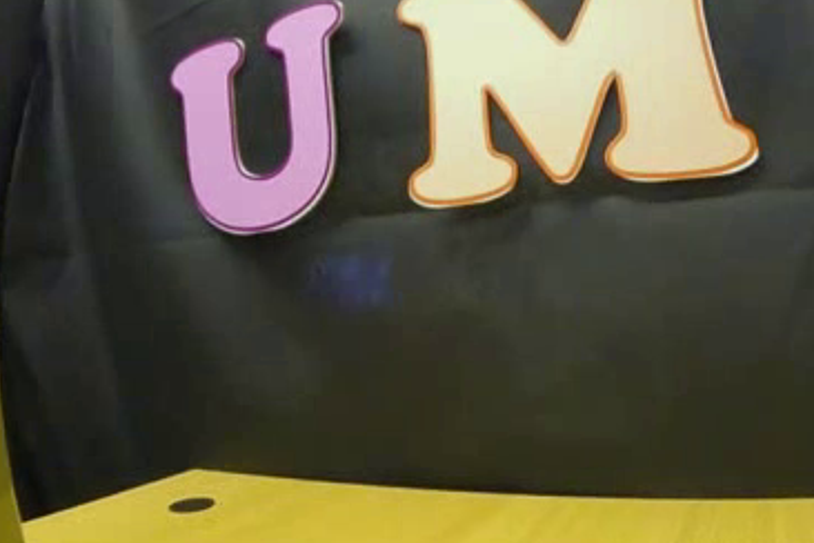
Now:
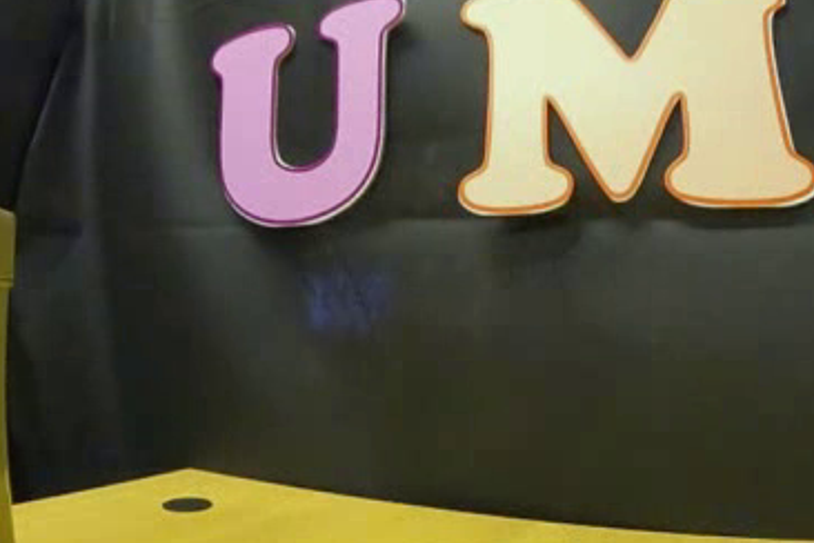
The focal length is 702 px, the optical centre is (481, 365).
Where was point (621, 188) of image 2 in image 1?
[564, 170]
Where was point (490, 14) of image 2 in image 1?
[424, 10]
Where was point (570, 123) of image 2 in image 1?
[510, 110]
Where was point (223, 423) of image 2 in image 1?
[221, 421]
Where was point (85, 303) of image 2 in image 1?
[80, 319]
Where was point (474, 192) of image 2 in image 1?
[424, 186]
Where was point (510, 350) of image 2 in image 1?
[476, 334]
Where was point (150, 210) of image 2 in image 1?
[129, 225]
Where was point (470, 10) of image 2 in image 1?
[405, 7]
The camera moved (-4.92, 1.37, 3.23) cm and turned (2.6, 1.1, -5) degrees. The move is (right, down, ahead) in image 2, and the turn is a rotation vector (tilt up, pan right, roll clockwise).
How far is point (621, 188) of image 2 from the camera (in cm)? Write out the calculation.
Match in image 1: (564, 170)
Lens distortion: too large to triangulate
Depth ≈ 67.4 cm
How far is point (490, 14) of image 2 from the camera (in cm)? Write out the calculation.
Match in image 1: (424, 10)
Lens distortion: too large to triangulate
Depth ≈ 71.3 cm
